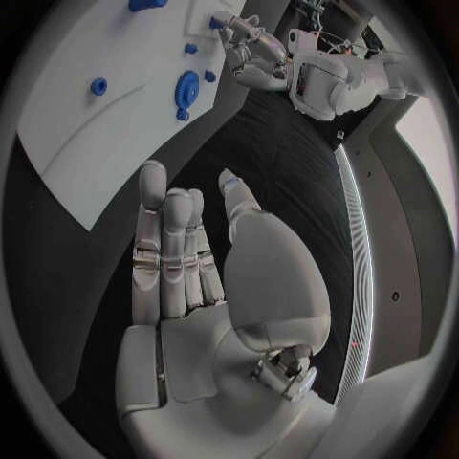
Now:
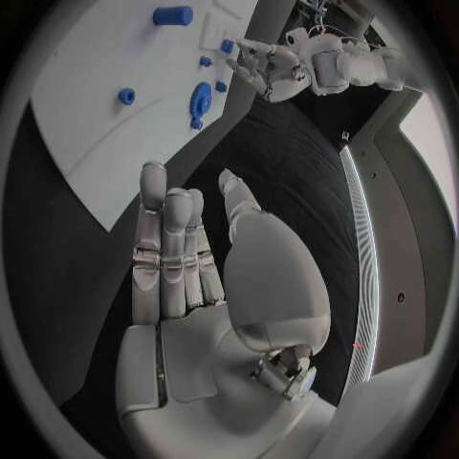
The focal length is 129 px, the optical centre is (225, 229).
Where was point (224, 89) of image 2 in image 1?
[213, 79]
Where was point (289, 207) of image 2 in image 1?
[282, 205]
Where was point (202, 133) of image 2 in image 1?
[190, 125]
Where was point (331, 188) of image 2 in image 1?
[325, 187]
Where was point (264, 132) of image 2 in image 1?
[258, 129]
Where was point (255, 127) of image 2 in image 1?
[249, 124]
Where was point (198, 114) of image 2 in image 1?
[184, 104]
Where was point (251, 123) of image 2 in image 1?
[244, 119]
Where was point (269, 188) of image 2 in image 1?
[262, 186]
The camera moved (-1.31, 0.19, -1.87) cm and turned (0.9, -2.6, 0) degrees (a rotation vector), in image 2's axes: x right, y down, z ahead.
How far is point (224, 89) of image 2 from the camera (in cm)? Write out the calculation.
In image 1: (213, 79)
Lens distortion: too large to triangulate
Estimated depth ≈ 22.0 cm
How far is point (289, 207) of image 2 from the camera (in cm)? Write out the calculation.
In image 1: (282, 205)
Lens distortion: too large to triangulate
Estimated depth ≈ 92.3 cm
